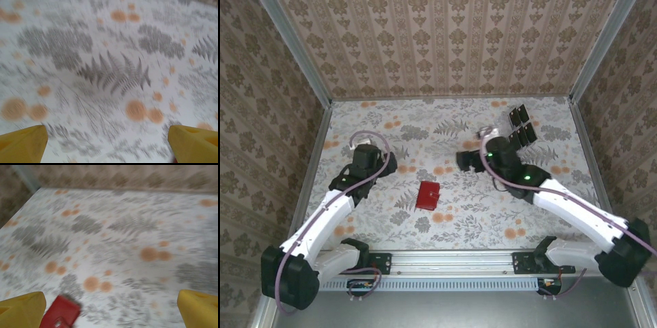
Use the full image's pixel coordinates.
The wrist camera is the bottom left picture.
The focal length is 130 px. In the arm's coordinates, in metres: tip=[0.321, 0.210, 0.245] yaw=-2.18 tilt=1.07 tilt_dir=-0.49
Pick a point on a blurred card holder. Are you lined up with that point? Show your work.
Blurred card holder: at (61, 314)
Spot straight below the gripper: (133, 325)
Error right in the picture ≈ -0.168 m
Error up in the picture ≈ 0.028 m
Picture right, in the arm's axes = (cos(yaw), sin(yaw)) = (cos(-2.18), sin(-2.18)) = (-0.572, -0.820)
Picture up, in the arm's axes = (-sin(yaw), cos(yaw)) = (0.820, -0.572)
Move = error right × picture right + error up × picture up = -0.168 × (-0.572, -0.820) + 0.028 × (0.820, -0.572) = (0.119, 0.122) m
New position = tip + move = (0.321, 0.210) + (0.119, 0.122) = (0.440, 0.332) m
Length of the move = √(0.119² + 0.122²) = 0.170 m
Lined up (within 0.02 m)? 0.170 ≥ 0.02, so no
